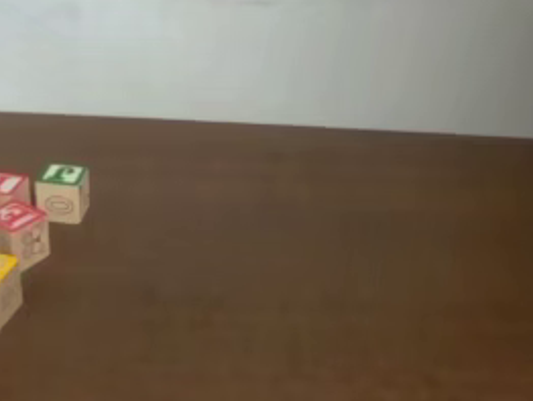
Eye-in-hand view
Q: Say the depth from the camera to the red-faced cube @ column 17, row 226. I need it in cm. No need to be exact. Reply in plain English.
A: The range from the camera to the red-faced cube @ column 17, row 226 is 39 cm.
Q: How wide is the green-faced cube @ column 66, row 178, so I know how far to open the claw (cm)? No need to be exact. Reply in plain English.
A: The breadth of the green-faced cube @ column 66, row 178 is about 3 cm.
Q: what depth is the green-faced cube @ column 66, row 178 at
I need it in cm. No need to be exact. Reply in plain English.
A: The camera sees the green-faced cube @ column 66, row 178 at a depth of 45 cm.
